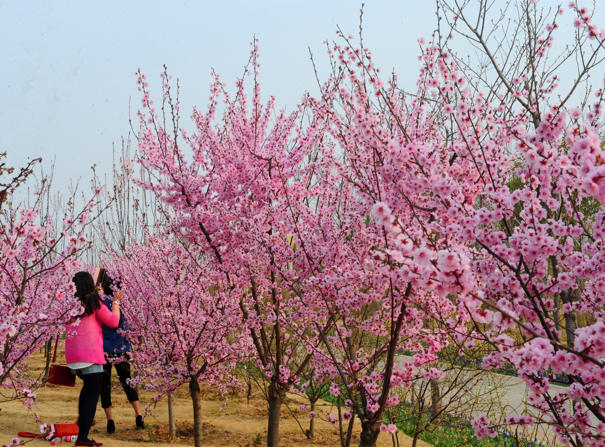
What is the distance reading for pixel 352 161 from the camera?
10.9 ft

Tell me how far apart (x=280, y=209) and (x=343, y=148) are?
0.78 metres

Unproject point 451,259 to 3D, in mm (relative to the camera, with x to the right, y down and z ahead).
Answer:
(480, 115, 1436)

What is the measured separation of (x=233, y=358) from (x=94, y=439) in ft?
6.86

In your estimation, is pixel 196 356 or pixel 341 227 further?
pixel 196 356

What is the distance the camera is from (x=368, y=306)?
17.6 ft

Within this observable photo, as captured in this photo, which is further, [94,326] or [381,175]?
[94,326]

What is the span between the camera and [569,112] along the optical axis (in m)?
1.97

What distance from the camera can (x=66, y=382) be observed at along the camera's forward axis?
5602 mm

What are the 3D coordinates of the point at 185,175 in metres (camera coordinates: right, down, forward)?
(-1.22, -0.50, 4.67)

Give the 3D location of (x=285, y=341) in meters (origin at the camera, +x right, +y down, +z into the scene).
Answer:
(-0.28, 1.96, 7.42)

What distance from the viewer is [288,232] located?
4.10 meters

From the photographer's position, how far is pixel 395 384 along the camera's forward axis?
3281mm

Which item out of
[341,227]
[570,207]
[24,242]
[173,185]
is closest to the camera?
[570,207]

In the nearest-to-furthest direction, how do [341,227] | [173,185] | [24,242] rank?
1. [24,242]
2. [341,227]
3. [173,185]

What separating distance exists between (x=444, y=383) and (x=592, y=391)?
344cm

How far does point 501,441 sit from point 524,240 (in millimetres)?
4424

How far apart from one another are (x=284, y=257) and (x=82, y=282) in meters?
2.57

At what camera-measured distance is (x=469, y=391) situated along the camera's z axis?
6.37 m

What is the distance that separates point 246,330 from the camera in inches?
195

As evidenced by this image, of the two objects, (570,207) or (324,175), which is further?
(324,175)

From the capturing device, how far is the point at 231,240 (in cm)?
455

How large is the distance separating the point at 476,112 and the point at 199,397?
4.07 meters
